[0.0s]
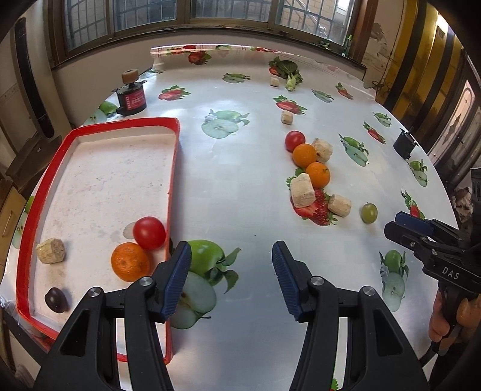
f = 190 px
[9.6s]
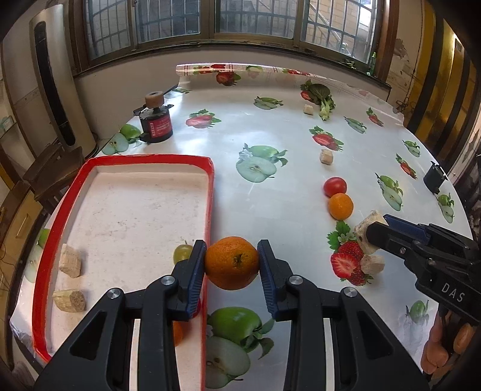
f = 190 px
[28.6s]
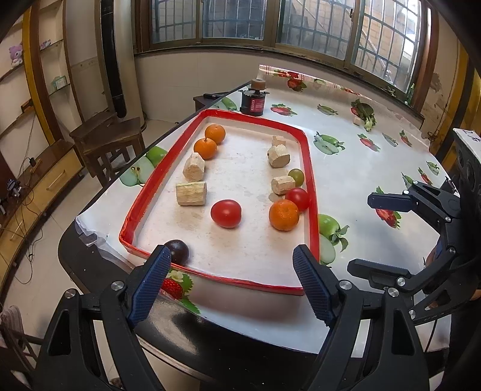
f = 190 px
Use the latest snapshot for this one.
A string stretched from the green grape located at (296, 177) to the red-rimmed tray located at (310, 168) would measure 3.0cm.
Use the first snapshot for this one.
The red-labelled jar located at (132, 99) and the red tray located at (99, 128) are 9.8cm apart.
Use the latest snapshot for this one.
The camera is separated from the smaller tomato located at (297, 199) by 21.9cm.
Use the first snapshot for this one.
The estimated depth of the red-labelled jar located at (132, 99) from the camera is 28.8cm.
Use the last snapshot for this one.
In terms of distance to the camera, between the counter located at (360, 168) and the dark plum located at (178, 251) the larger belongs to the counter.
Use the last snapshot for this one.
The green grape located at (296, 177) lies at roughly 25.2cm from the camera.
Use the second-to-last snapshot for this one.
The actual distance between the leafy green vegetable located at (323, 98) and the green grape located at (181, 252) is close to 54.4cm.
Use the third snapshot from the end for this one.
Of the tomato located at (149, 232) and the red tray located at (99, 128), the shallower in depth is the tomato.
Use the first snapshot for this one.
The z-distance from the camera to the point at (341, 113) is 40.1cm.
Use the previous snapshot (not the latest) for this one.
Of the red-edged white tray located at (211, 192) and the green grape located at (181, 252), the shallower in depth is the green grape.
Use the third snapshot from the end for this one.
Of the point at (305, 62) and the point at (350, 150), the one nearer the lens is the point at (350, 150).
